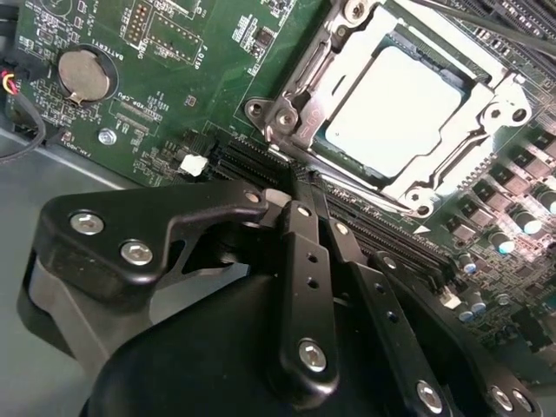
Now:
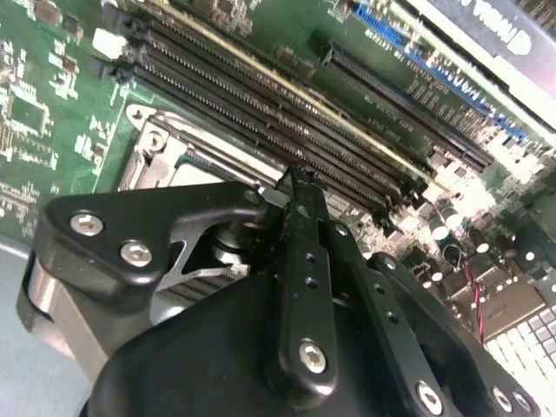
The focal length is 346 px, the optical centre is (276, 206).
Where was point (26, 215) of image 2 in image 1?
[144, 140]
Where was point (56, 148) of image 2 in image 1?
[208, 36]
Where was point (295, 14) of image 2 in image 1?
out of view
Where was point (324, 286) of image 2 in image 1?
on the gripper
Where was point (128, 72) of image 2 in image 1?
out of view
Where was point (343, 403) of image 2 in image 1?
on the gripper
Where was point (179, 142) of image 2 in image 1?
[386, 13]
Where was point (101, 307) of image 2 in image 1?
on the gripper
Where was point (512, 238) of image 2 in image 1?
out of view
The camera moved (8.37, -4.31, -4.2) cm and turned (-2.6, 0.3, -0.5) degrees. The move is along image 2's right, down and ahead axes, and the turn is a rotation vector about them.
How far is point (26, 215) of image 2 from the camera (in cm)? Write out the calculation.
Match in image 1: (144, 140)
Lens distortion: small
Corrected for the turn = (144, 140) rotated by (2.6, -0.3, 0.5) degrees = (141, 122)
Shift in x = 141 − 26 = 115 px
Pixels from centre = 141 − 276 = -135 px
Depth = (focal length × move right − pixels from centre × move ahead) / shift = (346 × 8.37 − (-135) × (-4.2)) / 115 = (2896.02 − 567) / 115 = 2329.02 / 115 = 20.3 cm
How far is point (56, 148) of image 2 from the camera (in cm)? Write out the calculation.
Match in image 1: (208, 36)
Lens distortion: small
Corrected for the turn = (208, 36) rotated by (2.6, -0.3, 0.5) degrees = (206, 15)
Shift in x = 206 − 56 = 150 px
Pixels from centre = 206 − 276 = -70 px
Depth = (focal length × move right − pixels from centre × move ahead) / shift = (346 × 8.37 − (-70) × (-4.2)) / 150 = (2896.02 − 294) / 150 = 2602.02 / 150 = 17.3 cm
